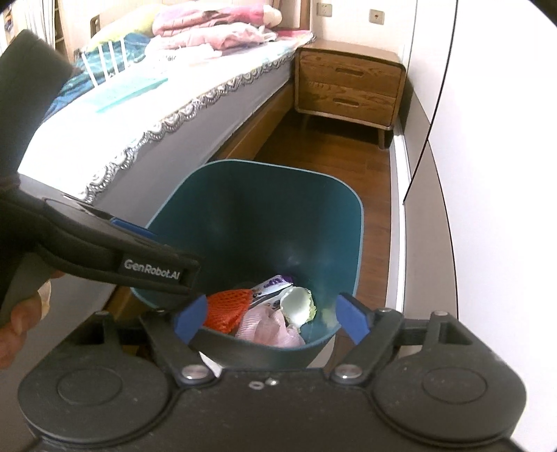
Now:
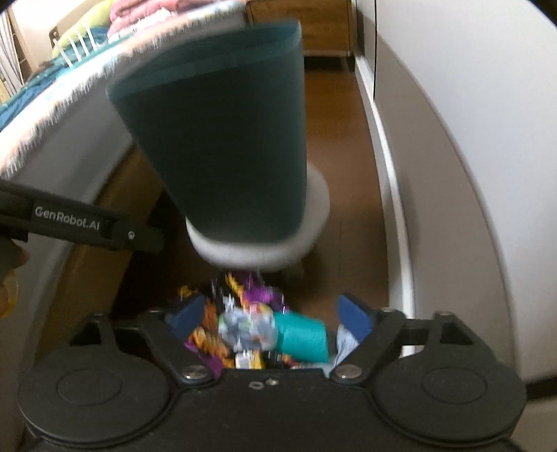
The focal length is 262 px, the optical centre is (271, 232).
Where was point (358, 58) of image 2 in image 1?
[396, 136]
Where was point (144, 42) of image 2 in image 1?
[176, 109]
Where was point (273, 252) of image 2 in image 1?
hidden
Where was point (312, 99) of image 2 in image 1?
[341, 176]
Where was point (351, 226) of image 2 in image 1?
[347, 342]
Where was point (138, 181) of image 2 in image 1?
hidden
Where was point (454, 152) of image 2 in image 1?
hidden
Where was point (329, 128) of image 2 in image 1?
hidden
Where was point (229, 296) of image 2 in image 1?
hidden
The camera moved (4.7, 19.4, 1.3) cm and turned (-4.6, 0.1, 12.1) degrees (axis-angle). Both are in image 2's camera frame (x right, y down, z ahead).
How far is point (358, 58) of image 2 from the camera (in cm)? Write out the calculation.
In image 1: (396, 136)
Lens distortion: too large to triangulate
Depth by eye ≈ 102.0 cm
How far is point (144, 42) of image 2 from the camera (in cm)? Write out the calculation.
In image 1: (176, 109)
Lens distortion: too large to triangulate
Depth by eye ≈ 41.1 cm
